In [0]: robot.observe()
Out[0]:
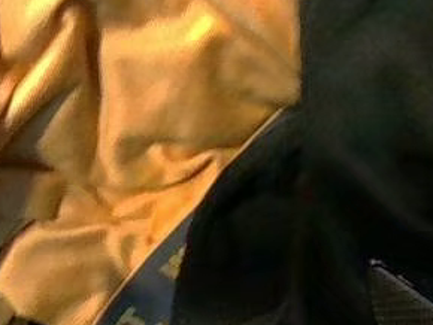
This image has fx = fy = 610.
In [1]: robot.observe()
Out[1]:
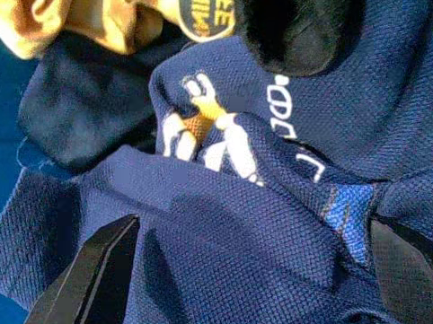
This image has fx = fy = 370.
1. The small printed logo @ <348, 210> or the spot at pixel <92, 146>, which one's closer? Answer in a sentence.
It's the small printed logo @ <348, 210>.
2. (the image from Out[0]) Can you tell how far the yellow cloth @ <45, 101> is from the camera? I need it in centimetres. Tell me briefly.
Estimated at 13.2 centimeters.
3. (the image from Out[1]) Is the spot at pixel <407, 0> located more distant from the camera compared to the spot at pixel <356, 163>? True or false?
False
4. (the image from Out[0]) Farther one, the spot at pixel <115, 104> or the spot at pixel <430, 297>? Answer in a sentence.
I'd go with the spot at pixel <115, 104>.
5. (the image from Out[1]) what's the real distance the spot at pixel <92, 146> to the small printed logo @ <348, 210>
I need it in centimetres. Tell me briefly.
About 10.3 centimeters.
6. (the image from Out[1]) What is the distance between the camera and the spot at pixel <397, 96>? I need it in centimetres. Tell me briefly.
9.4 centimeters or so.
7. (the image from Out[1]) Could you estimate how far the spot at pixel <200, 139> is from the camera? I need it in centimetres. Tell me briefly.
Depth: 13.7 centimeters.
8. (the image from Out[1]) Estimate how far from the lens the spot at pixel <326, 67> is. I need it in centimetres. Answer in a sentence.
The camera is 9.5 centimeters from the spot at pixel <326, 67>.
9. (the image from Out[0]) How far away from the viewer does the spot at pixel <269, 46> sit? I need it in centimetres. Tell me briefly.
Looks like 12.9 centimeters.
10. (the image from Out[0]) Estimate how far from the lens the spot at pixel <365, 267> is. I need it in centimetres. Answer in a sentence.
The camera is 12.3 centimeters from the spot at pixel <365, 267>.
